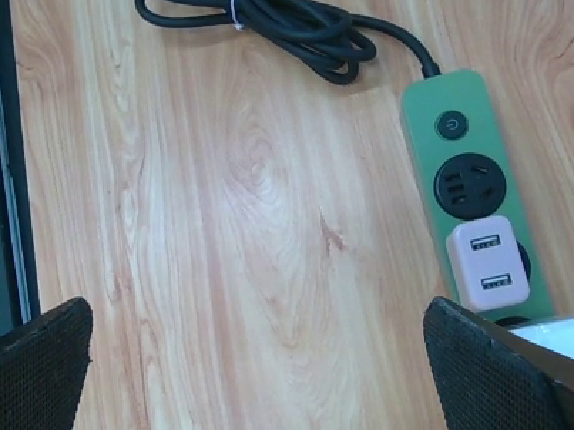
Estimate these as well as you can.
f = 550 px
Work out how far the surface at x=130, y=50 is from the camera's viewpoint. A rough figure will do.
39 centimeters from the camera.
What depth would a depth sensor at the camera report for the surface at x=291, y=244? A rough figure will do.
The camera is 34 centimeters from the surface at x=291, y=244.
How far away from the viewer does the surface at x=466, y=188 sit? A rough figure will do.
I'd say 30 centimeters.
